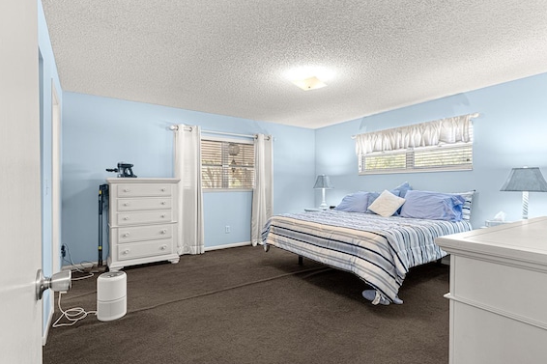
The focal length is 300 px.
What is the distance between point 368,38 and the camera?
2595 mm

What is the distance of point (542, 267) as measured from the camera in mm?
897

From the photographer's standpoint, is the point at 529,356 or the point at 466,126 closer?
the point at 529,356

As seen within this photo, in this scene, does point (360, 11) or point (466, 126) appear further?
point (466, 126)

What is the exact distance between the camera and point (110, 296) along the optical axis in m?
2.45

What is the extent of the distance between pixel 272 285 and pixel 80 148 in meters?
3.18

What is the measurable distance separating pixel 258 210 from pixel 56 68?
3551 millimetres

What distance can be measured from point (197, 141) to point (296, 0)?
3211mm

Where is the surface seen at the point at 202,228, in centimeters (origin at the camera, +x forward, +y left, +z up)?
(489, 117, -76)

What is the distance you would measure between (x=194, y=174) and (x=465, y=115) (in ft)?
13.3

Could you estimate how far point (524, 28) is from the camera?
244 cm

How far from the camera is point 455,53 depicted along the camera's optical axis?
289 cm

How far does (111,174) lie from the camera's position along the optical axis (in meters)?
4.36

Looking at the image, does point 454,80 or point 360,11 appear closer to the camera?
point 360,11

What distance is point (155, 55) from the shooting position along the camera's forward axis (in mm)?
2924

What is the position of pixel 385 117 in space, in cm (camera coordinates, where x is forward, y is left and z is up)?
(517, -192, 112)

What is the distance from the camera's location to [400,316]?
2.50 meters

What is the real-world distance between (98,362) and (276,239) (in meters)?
2.40

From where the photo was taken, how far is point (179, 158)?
188 inches

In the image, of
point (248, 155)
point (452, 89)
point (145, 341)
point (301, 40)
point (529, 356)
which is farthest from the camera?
point (248, 155)

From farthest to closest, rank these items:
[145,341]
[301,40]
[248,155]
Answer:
[248,155] > [301,40] > [145,341]

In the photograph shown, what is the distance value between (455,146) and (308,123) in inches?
106

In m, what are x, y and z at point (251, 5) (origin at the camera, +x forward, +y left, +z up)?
(2.15, 0.16, 1.26)
